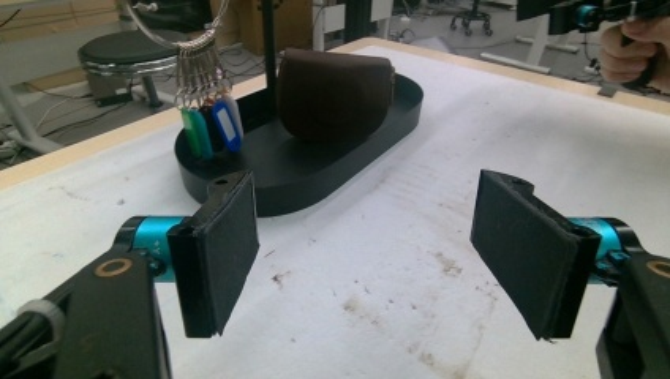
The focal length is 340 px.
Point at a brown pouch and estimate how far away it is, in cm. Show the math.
Position in the image: (334, 84)
Endpoints: (277, 92), (391, 102)
Size in pixels = √((391 - 277)² + (102 - 92)²) = 114 px
Actual size ≈ 10.6 cm
Distance from the camera = focal length × actual size / size in pixels = 340 × 10.6 / 114 = 31.6 cm
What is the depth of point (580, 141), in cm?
37.5
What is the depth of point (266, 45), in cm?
35.0
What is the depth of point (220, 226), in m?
0.080
